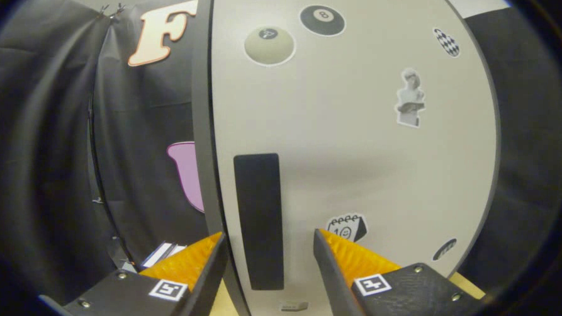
How far from the camera would you say the spot at (376,152) is? (in mm) Tell me briefly. Approximately 145 mm.
how far between the spot at (421,169) and the spot at (345,76)
(in mm) Tell me briefly. Best guess: 112 mm.
How far off is the spot at (314,181) from whoever took this picture? (in mm) Answer in a sentence. It's 142 mm away.
depth check: the spot at (312,137) vs the spot at (121,197), which is farther
Tell me briefly. the spot at (121,197)
Let me know the depth of the spot at (421,169). (in mm) Answer in a sentence. The camera is 152 mm from the spot at (421,169).
What's the depth of the spot at (345,76) in this frame? (in mm) Tell me briefly. 137 mm or so.
At what distance from the camera does the spot at (328,201) appear? (in mm) Tell me briefly. Close to 145 mm.
Distance from the spot at (328,201) to the spot at (314,181)? (in mm) Tell me briefly. Around 21 mm, point to point.
